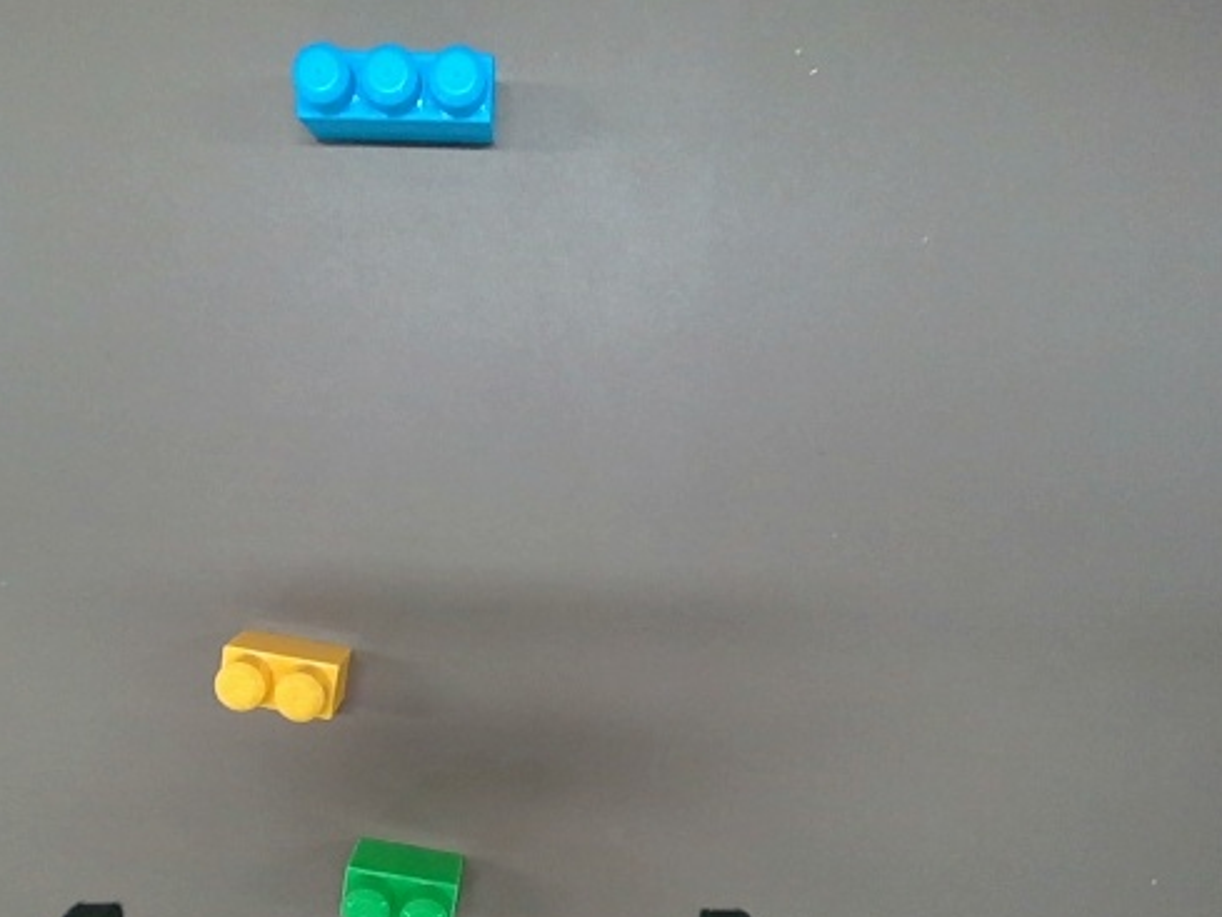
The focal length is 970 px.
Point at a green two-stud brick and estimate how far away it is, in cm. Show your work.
Position in the image: (408, 890)
Opposite edges: (344, 883), (458, 900)
Apparent size = √((458 − 344)² + (900 − 883)²) = 115 px
Physical size ≈ 6.3 cm
Depth = focal length × physical size ÷ apparent size = 970 × 6.3 ÷ 115 = 53.1 cm
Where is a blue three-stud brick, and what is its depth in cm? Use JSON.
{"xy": [398, 93], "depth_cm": 44.9}
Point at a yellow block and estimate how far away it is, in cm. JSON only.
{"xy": [283, 678], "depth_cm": 50.6}
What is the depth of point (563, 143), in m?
0.496
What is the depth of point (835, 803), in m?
0.550
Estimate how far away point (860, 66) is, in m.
0.482
